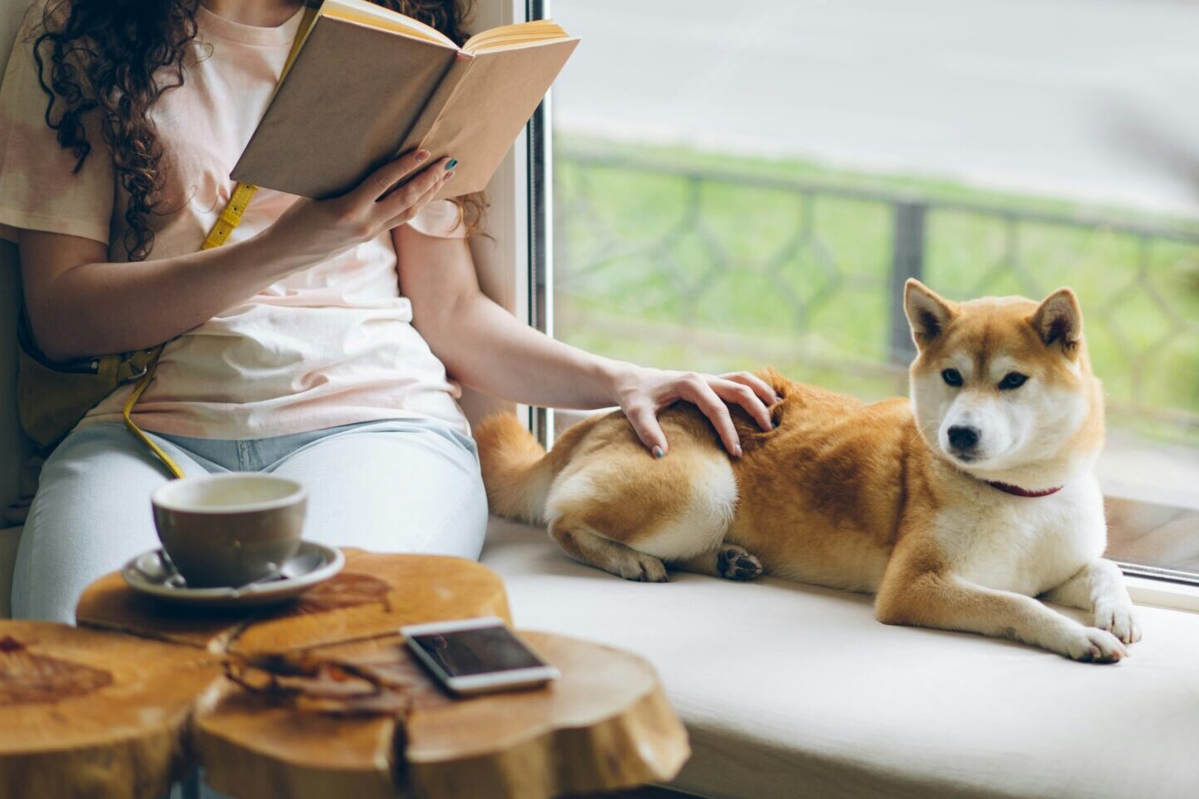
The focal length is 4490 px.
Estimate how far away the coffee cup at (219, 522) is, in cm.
314.5
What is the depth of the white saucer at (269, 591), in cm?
317.3
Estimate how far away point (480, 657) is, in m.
3.09
